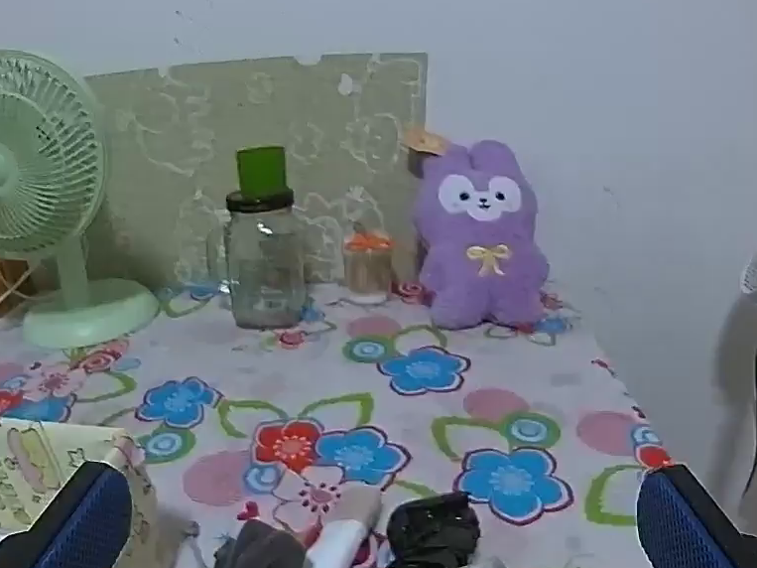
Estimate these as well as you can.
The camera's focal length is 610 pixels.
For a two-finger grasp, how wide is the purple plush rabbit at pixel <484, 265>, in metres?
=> approx. 0.121 metres
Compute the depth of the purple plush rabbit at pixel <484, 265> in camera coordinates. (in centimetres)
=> approx. 61.9 centimetres
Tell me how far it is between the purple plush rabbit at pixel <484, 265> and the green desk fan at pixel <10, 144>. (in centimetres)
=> approx. 48.4 centimetres
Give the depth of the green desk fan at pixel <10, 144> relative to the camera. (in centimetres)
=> approx. 48.3 centimetres
